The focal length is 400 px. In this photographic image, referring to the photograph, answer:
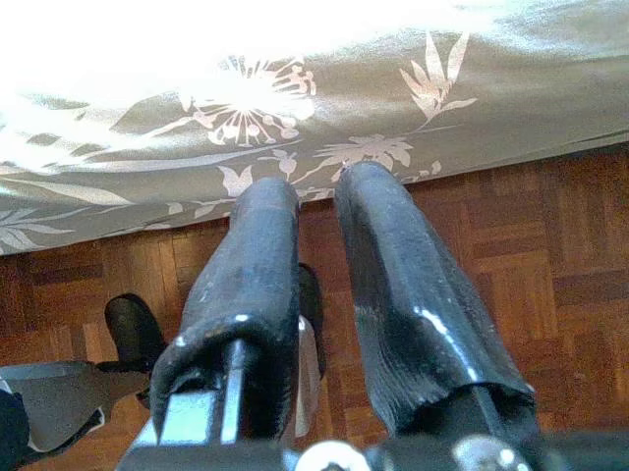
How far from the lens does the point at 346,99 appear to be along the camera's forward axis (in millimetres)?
291

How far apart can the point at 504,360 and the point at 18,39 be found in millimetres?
334

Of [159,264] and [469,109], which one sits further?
[159,264]

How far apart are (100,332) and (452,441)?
2.573 feet

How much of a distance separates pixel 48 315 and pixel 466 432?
2.752ft

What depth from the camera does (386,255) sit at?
2.49 inches

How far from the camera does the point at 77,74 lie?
10.39 inches

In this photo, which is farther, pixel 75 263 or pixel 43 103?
pixel 75 263

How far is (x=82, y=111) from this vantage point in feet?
0.900

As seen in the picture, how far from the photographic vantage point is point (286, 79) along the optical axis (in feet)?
0.906

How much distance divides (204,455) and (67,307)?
2.634 ft

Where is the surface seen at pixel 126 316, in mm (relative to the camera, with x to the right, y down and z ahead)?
(-321, 149, 678)

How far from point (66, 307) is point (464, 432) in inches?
32.04

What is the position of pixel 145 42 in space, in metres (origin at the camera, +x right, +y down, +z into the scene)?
(-0.110, -0.127, 0.259)

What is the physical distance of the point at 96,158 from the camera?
0.976 ft

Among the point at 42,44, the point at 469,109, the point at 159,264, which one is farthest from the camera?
the point at 159,264

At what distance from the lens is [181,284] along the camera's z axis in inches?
27.69

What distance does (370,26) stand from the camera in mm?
259

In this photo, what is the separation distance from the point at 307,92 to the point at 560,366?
726 mm

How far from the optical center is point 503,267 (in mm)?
707

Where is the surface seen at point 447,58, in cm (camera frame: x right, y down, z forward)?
(9.8, -12.3, 27.4)

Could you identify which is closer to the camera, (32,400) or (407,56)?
(407,56)

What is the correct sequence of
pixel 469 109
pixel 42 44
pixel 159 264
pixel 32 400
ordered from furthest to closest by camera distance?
pixel 159 264, pixel 32 400, pixel 469 109, pixel 42 44
